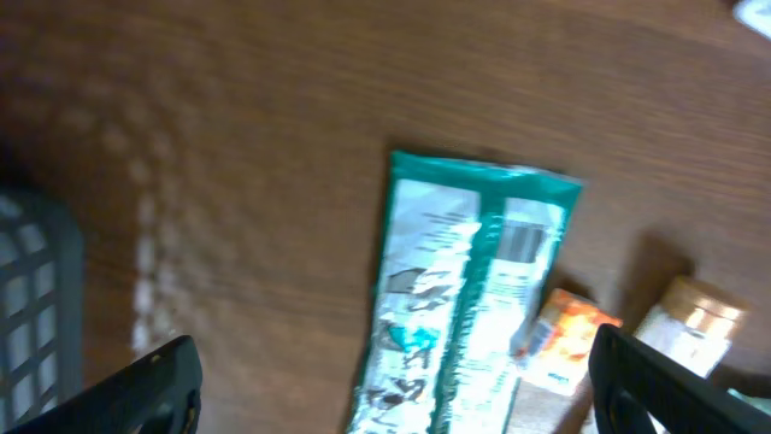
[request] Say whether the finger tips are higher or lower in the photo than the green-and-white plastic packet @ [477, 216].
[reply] lower
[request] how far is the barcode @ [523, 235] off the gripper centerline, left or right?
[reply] right 3.9 inches
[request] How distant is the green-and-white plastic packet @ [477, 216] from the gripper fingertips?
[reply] about 7.9 inches
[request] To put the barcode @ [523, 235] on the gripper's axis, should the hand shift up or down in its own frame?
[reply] down
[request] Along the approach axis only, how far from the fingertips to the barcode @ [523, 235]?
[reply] about 7.2 inches
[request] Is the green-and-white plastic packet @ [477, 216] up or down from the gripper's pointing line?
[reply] down
